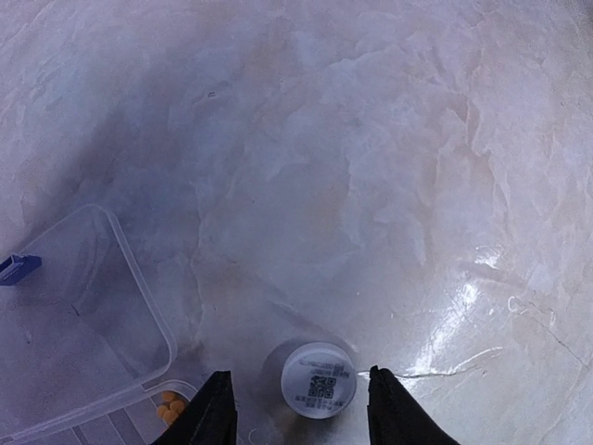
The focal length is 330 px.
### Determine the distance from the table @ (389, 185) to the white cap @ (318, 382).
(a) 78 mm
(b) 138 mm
(a) 78 mm

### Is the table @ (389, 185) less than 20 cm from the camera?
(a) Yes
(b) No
(a) Yes

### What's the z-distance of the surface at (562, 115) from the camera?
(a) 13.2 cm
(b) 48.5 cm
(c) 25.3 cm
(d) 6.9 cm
(a) 13.2 cm

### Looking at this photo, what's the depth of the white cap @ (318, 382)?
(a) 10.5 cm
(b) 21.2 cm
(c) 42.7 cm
(a) 10.5 cm

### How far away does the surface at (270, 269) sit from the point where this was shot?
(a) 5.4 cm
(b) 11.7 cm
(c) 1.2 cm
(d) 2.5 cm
(b) 11.7 cm

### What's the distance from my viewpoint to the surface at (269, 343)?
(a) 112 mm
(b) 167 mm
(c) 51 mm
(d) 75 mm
(a) 112 mm

